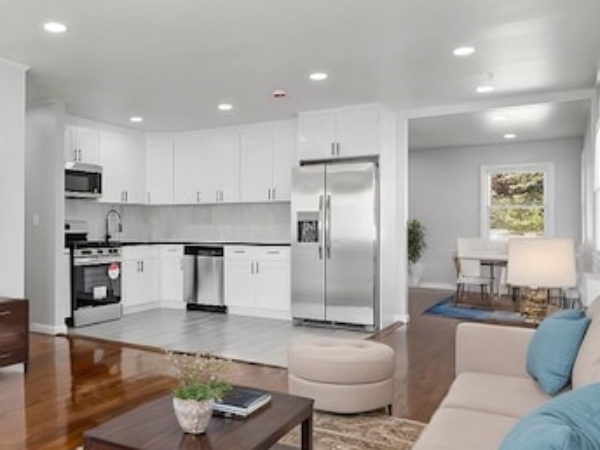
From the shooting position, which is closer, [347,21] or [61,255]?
[347,21]

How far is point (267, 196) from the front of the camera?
7563mm

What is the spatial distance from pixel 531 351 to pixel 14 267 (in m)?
3.80

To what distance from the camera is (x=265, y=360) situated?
5.02 metres

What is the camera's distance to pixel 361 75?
5.42 metres

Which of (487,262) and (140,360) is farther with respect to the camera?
(487,262)

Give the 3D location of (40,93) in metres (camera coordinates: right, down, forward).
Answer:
(-2.65, -1.36, 5.55)

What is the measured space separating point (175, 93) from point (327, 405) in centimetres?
363

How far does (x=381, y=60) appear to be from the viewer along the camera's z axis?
16.2 ft

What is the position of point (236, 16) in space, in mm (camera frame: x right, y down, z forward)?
(-430, -1369, 3771)

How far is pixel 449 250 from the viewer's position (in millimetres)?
10993

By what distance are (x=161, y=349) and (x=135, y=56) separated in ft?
8.73

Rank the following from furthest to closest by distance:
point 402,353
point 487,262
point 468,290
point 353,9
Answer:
1. point 468,290
2. point 487,262
3. point 402,353
4. point 353,9

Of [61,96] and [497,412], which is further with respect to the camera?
[61,96]

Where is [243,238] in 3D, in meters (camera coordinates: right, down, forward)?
(-0.84, 0.19, 8.24)

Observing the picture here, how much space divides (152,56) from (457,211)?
25.0 ft

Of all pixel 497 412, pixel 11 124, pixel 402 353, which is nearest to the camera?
pixel 497 412

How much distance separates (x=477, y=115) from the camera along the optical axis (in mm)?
7568

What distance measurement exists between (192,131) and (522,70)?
13.8 ft

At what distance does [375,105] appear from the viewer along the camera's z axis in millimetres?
6628

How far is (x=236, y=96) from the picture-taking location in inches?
237

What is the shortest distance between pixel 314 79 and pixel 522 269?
2601mm

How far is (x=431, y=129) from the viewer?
8.56m
